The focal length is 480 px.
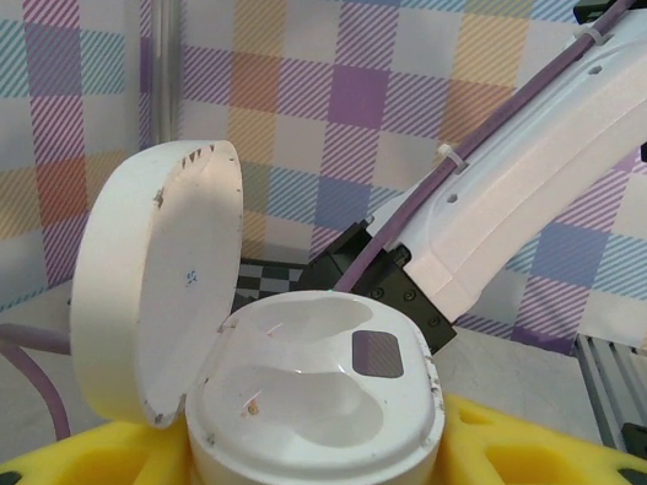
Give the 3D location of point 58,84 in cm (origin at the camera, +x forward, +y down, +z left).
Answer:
(63.5, -21.4, 35.8)

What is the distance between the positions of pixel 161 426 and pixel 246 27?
2.621 ft

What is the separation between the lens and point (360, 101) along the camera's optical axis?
0.745 m

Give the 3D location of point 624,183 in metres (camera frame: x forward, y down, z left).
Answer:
(0.663, -0.081, -0.411)

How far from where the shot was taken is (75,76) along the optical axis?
2.166 feet

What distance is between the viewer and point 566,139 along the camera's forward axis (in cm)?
23.2

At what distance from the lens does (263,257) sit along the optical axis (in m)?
0.878

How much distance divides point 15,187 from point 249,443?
67.5cm

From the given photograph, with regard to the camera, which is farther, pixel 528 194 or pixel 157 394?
pixel 528 194

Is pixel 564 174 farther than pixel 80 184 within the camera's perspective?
No

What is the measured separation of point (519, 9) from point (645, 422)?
0.536 m

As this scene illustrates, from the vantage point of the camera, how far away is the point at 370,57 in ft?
2.370

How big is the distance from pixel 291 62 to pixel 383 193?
25.5 centimetres

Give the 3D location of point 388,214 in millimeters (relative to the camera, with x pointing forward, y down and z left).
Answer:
(276, -16, -37)

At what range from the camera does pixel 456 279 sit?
0.791 ft

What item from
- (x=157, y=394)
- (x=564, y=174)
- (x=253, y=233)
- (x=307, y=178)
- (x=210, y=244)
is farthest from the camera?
(x=253, y=233)

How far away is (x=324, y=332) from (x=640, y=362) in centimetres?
74.9

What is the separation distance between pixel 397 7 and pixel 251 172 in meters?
0.350

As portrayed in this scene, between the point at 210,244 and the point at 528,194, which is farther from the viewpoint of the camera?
the point at 528,194

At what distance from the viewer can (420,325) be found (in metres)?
0.241

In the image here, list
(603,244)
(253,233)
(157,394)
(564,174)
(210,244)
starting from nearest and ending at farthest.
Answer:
1. (157,394)
2. (210,244)
3. (564,174)
4. (603,244)
5. (253,233)

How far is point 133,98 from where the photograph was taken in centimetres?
78.4

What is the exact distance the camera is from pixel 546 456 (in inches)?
2.62
